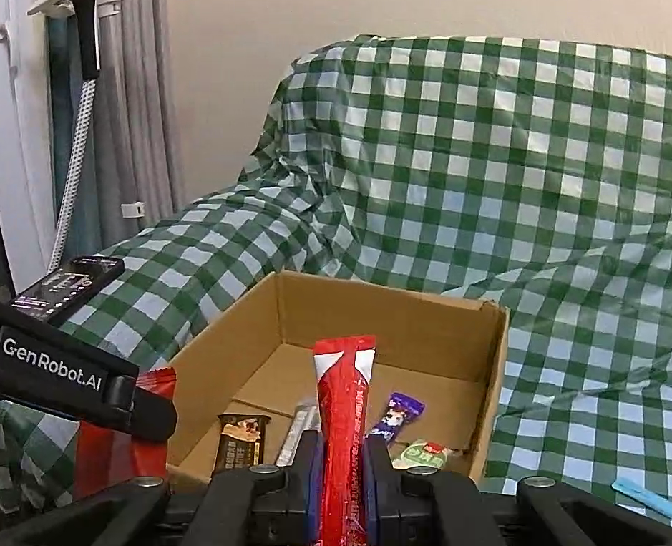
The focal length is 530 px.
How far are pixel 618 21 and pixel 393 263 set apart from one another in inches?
23.71

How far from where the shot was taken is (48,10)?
33.03 inches

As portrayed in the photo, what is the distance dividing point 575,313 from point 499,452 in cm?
27.0

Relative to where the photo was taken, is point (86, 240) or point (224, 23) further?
point (224, 23)

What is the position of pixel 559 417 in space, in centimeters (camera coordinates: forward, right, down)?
(57.2, 26.1, 16.5)

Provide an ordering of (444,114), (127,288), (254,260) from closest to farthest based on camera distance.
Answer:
(127,288), (254,260), (444,114)

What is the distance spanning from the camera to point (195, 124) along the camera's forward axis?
121.0 centimetres

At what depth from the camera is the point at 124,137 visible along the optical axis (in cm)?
96.7

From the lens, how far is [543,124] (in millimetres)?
763

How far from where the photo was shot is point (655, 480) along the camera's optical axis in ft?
1.502

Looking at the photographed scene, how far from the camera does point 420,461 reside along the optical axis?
44.4cm

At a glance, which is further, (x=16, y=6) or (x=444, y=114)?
(x=16, y=6)

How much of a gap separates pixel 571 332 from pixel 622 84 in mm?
397

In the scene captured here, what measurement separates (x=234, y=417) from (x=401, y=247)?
438 millimetres

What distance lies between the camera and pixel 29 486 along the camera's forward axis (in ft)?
1.296

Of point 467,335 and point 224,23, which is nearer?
point 467,335

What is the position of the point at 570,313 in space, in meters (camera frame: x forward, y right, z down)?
(0.698, 0.327, 0.053)

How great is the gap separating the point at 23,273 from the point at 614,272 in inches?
48.75

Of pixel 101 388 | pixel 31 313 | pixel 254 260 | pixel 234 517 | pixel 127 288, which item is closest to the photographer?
pixel 234 517

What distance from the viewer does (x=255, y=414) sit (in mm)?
531

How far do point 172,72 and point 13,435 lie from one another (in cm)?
102.2

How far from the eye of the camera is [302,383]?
0.601m

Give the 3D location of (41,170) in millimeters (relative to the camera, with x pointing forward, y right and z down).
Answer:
(1091, -676, -248)
